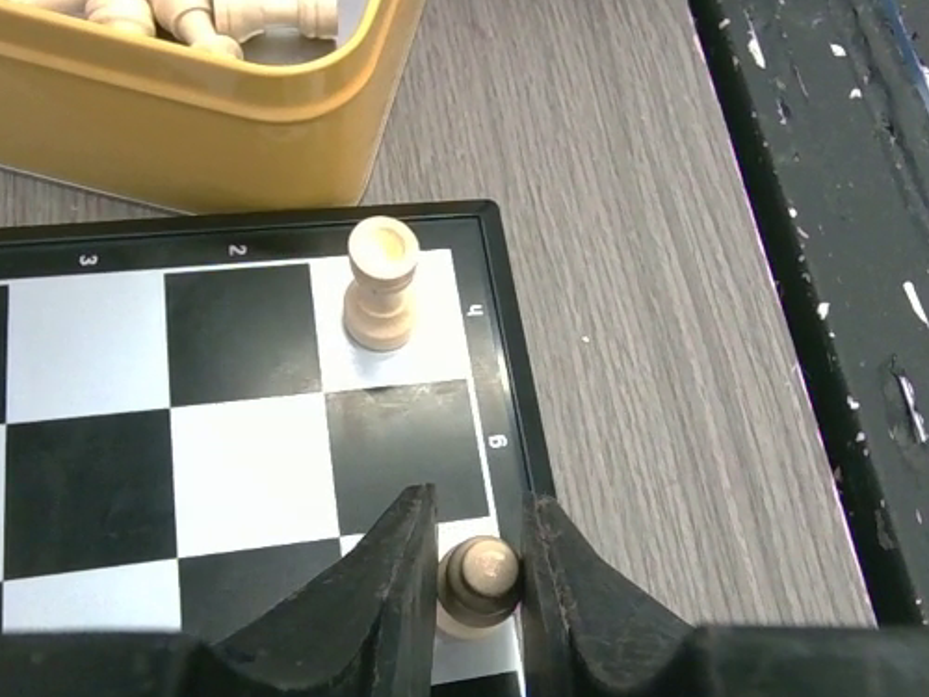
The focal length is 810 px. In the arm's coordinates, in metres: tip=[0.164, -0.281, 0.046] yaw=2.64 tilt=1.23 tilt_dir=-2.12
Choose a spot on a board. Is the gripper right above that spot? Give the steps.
Board: pixel (60, 428)
Going straight down, the gripper lands at: (463, 533)
Gap right in the picture: about -0.083 m
Gap up in the picture: about 0.018 m
Picture right, in the arm's axes = (cos(yaw), sin(yaw)) = (cos(2.64), sin(2.64)) = (-0.877, 0.481)
Picture up, in the arm's axes = (-sin(yaw), cos(yaw)) = (-0.481, -0.877)
Move = gap right * picture right + gap up * picture up = -0.083 * (-0.877, 0.481) + 0.018 * (-0.481, -0.877) = (0.064, -0.056) m
New position = tip + move = (0.164, -0.281) + (0.064, -0.056) = (0.228, -0.337) m
Distance to move = sqrt(0.064^2 + (-0.056)^2) = 0.085 m
Lined up (within 0.02 m)? 0.085 >= 0.02, so no
